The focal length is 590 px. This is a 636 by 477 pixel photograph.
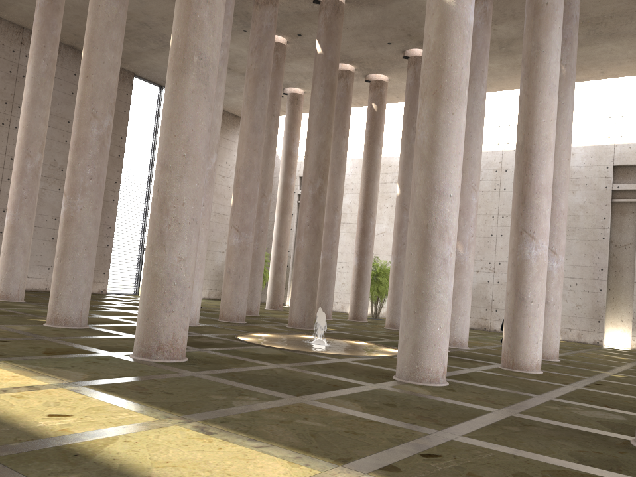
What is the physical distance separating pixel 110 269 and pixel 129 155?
217 inches

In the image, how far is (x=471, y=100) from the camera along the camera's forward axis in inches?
656

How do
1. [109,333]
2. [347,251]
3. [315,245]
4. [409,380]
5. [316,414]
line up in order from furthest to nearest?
[347,251]
[315,245]
[109,333]
[409,380]
[316,414]

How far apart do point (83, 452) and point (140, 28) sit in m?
21.3

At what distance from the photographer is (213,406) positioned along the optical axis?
20.5 ft

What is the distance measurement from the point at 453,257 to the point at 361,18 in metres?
13.2

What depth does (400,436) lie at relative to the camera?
18.6ft

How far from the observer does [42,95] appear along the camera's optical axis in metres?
18.2

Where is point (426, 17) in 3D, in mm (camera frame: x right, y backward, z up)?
(1824, -9815, 3704)

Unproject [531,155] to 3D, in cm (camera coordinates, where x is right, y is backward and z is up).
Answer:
(449, -1231, 174)

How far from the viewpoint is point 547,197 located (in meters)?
12.3

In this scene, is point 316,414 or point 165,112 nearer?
point 316,414

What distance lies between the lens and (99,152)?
41.1ft

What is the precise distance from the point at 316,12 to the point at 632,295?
53.6 feet

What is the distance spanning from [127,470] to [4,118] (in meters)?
23.0

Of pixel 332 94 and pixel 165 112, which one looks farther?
pixel 332 94

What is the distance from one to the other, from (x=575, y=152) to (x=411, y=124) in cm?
808

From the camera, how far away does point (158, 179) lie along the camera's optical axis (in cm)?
919

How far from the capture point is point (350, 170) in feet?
104

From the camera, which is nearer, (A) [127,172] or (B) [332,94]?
(B) [332,94]

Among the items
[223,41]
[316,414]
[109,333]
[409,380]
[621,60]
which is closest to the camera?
[316,414]

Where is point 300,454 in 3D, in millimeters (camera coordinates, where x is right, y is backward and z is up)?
(-140, -4797, -1752)

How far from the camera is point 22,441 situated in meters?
4.46
